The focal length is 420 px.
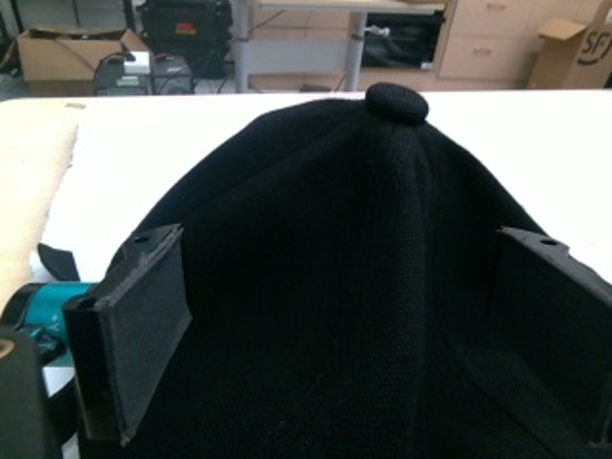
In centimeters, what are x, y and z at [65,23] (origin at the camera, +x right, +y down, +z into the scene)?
(-153.0, -131.2, 259.8)

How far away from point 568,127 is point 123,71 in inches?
56.39

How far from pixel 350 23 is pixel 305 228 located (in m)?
2.191

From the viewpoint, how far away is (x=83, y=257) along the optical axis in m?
0.215

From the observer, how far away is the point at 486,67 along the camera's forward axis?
3.006 metres

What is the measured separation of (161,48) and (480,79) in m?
2.235

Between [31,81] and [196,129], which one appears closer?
[196,129]

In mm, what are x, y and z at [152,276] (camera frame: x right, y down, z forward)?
(-31, 9, 83)

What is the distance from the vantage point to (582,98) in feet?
1.865

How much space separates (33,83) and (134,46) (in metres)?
0.573

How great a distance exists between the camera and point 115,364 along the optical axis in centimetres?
6.6

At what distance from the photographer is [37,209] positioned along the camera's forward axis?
273 mm

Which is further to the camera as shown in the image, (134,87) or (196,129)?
(134,87)

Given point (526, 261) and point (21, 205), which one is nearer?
point (526, 261)

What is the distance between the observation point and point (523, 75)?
10.171 feet

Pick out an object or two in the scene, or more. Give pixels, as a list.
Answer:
- covered button (398, 102)

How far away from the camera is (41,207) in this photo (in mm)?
276

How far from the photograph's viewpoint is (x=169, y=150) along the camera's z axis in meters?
0.334
